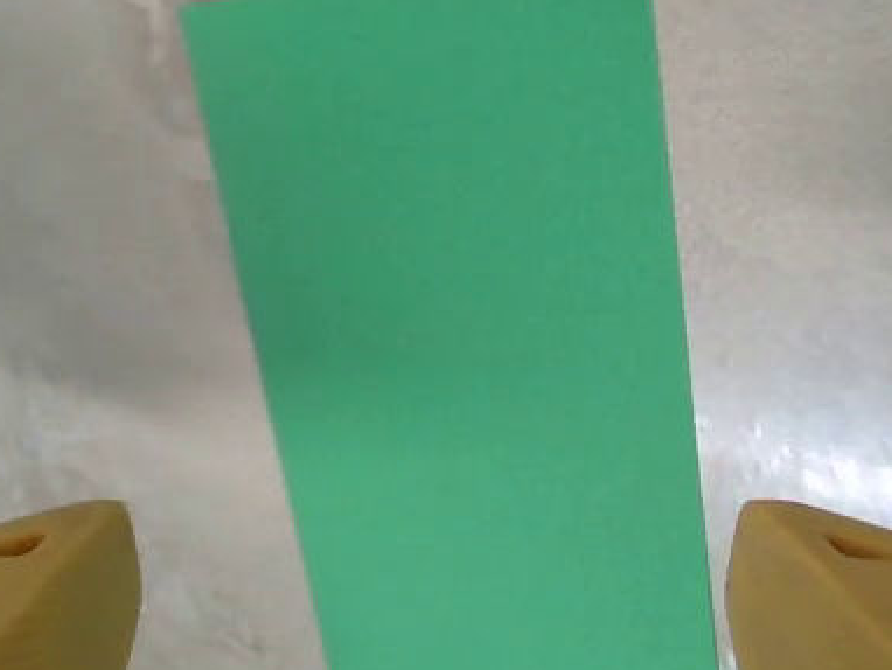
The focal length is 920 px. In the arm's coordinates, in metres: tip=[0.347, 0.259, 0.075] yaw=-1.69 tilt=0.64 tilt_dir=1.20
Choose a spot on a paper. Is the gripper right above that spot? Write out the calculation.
Paper: pixel (458, 335)
Where the gripper would land: (682, 324)
Error right in the image: about -0.043 m
Error up in the image: about -0.014 m
Image right, in the arm's axes = (cos(yaw), sin(yaw)) = (cos(-1.69), sin(-1.69)) = (-0.119, -0.993)
Image up, in the arm's axes = (-sin(yaw), cos(yaw)) = (0.993, -0.119)
Move = error right * image right + error up * image up = -0.043 * (-0.119, -0.993) + (-0.014) * (0.993, -0.119) = (-0.009, 0.044) m
Target = tip + move = (0.347, 0.259) + (-0.009, 0.044) = (0.338, 0.303) m
Distance to move = sqrt((-0.009)^2 + 0.044^2) = 0.045 m
Lined up (within 0.02 m)? 0.045 >= 0.02, so no
